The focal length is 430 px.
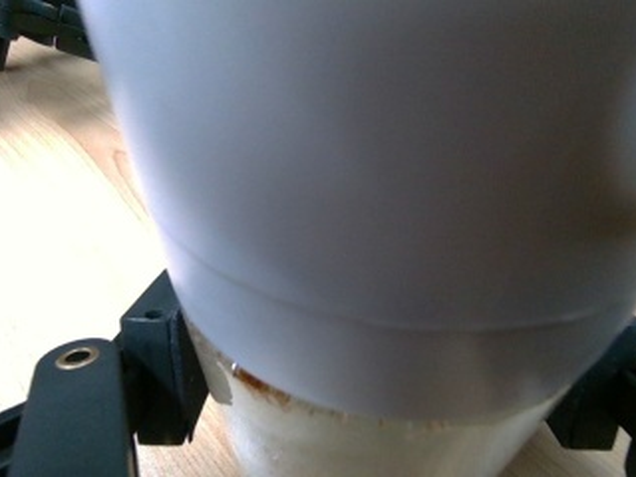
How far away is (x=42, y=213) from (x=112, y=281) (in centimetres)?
6.3

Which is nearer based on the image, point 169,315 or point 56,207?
point 169,315

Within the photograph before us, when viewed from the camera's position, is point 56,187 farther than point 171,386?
Yes

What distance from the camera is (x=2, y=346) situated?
0.489ft

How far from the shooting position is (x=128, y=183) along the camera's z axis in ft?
0.715

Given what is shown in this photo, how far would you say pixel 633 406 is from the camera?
6.9 centimetres

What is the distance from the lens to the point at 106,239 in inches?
7.43

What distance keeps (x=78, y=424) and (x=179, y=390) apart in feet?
0.072

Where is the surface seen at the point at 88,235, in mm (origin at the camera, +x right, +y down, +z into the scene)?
(-101, -1, 190)

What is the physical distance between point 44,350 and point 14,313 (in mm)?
25

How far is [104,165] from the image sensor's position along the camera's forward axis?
23.0 cm

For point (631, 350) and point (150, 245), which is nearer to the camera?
point (631, 350)

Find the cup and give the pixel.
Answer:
(398, 199)

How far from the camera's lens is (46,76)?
12.30 inches

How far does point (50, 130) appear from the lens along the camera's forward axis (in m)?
0.257

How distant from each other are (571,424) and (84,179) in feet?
0.749

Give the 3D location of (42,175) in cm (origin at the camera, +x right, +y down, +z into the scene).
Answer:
(-14.3, -3.3, 22.4)

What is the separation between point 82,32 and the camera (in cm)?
25.0
